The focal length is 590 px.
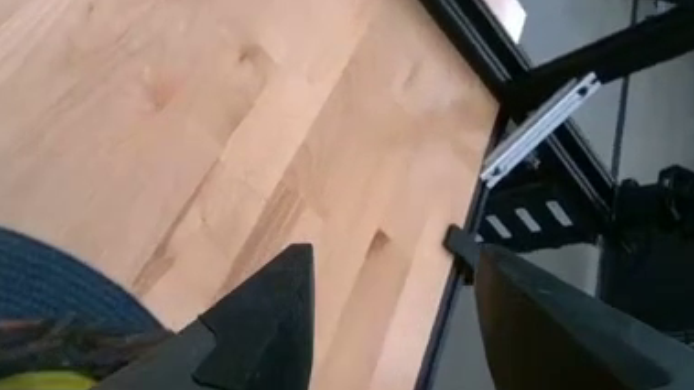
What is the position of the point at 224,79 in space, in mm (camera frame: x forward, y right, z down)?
(405, -85, -79)

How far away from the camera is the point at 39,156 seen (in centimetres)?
31.0

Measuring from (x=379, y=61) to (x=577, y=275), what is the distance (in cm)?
212.2

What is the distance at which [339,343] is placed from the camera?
1.388 ft

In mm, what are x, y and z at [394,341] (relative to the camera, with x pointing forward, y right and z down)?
(462, 36, 113)

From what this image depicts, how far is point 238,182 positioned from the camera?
395 millimetres

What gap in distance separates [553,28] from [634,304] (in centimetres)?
146.0

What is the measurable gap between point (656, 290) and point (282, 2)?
7.236ft

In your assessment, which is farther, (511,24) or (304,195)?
(511,24)

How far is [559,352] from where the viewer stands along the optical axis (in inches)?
2.91

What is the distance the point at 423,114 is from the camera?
0.558 metres

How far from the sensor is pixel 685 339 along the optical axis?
204.4 cm

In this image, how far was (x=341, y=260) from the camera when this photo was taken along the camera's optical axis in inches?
17.42

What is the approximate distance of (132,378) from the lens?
0.063 m

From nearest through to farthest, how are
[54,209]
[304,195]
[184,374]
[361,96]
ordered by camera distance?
1. [184,374]
2. [54,209]
3. [304,195]
4. [361,96]

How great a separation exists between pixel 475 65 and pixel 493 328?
0.574 metres

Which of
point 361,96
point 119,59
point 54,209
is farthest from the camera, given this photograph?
point 361,96

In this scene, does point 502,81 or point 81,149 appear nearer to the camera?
point 81,149

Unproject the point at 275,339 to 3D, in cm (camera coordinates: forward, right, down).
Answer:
(7.4, -0.9, 1.8)

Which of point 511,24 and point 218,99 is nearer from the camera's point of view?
point 218,99

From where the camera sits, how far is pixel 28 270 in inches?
11.44

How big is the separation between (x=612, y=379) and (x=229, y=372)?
0.040 meters
